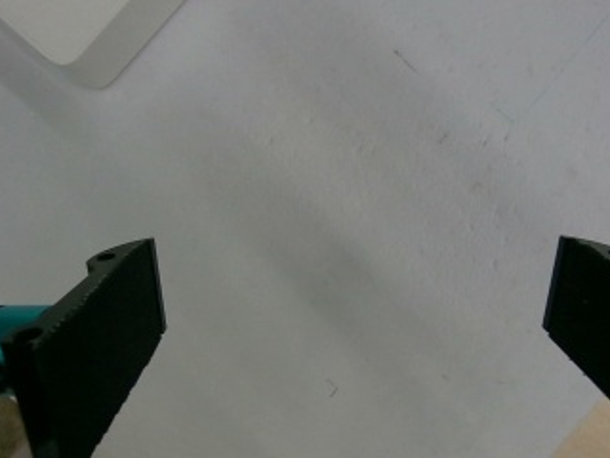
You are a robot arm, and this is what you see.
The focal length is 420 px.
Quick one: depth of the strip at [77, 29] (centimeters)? 15.8cm
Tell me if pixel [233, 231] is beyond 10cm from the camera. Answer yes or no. Yes
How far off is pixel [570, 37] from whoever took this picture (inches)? 7.6in
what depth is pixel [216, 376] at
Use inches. 7.5in
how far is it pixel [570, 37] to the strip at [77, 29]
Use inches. 8.5in
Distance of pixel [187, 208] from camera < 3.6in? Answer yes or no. No
